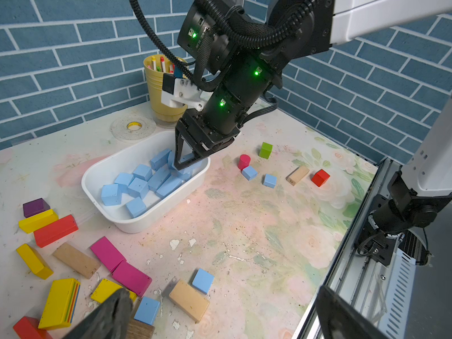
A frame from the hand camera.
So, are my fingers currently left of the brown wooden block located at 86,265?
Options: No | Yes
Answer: No
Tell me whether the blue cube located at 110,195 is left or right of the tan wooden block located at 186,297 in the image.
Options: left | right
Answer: left
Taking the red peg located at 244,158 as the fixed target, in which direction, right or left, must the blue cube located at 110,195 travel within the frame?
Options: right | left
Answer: right
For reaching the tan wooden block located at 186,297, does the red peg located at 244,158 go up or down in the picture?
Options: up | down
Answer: down
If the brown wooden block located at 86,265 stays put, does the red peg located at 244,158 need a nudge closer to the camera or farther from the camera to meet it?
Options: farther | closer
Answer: closer
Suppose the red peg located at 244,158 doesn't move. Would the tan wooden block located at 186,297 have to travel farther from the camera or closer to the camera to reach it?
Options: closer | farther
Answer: farther
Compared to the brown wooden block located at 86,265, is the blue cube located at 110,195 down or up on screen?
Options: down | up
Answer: up
